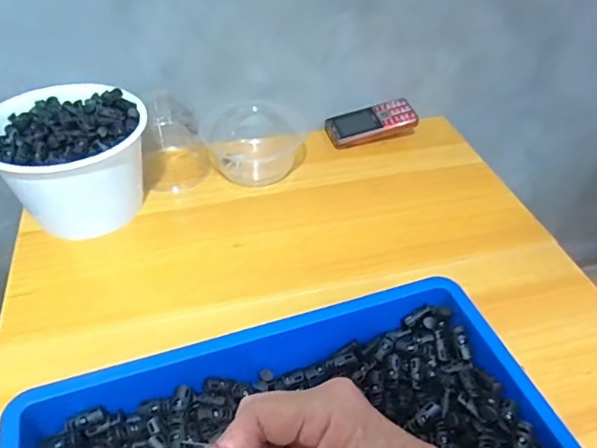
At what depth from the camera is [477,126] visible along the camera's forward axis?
0.848m

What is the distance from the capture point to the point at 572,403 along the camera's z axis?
1.424ft

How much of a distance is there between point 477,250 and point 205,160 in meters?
0.376

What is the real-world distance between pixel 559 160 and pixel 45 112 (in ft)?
2.887

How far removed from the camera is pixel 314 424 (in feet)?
0.828

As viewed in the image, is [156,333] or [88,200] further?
[88,200]

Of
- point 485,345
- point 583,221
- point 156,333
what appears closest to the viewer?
point 485,345

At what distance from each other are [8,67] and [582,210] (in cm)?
108.0

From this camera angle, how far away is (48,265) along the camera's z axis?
0.545m

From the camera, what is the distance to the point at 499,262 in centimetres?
55.3

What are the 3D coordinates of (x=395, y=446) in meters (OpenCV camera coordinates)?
(0.050, 0.114, 0.252)

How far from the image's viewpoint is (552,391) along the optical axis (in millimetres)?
444

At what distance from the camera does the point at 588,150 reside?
953mm

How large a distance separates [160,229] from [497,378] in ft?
1.302

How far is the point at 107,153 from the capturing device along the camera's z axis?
20.53 inches

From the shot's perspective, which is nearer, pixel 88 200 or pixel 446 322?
pixel 446 322

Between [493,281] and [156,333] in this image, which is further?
[493,281]

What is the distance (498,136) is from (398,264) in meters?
0.470

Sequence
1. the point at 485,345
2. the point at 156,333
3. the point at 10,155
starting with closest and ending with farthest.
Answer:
the point at 485,345, the point at 156,333, the point at 10,155

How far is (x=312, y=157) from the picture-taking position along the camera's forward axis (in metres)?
0.706

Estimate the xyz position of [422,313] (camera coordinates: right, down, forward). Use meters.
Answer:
(0.110, 0.079, 0.438)

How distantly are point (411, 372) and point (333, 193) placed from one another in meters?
0.276

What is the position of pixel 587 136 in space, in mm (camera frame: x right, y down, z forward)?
(544, -165, 919)
